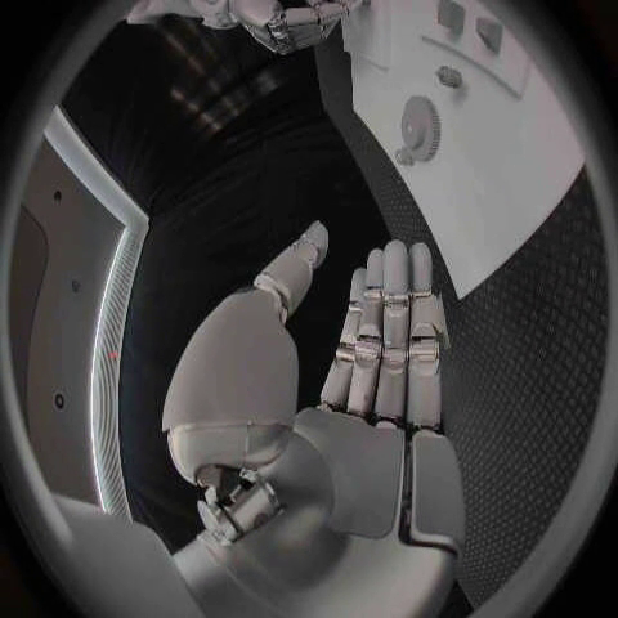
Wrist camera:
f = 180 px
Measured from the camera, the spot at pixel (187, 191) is 127.2cm away.
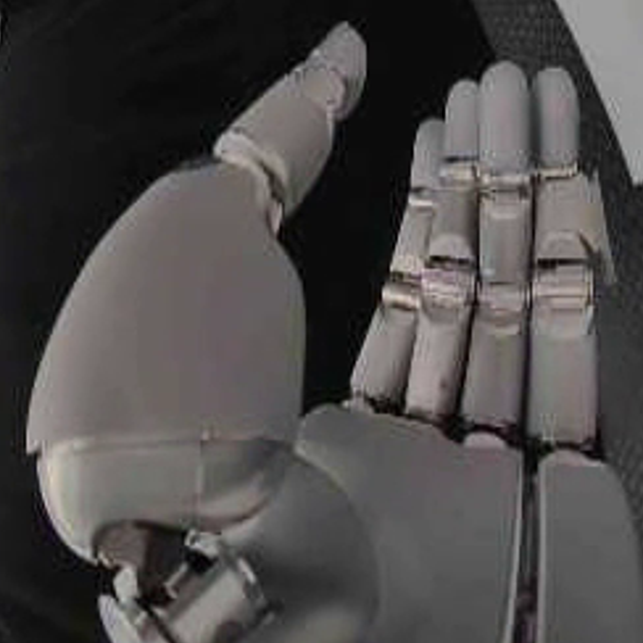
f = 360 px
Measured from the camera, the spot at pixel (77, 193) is 86.7cm away.
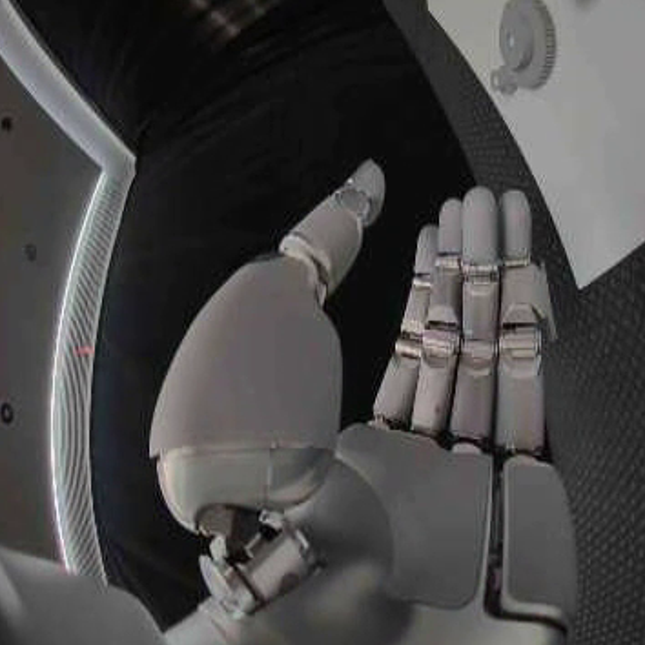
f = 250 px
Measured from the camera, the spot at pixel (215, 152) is 115.0cm away.
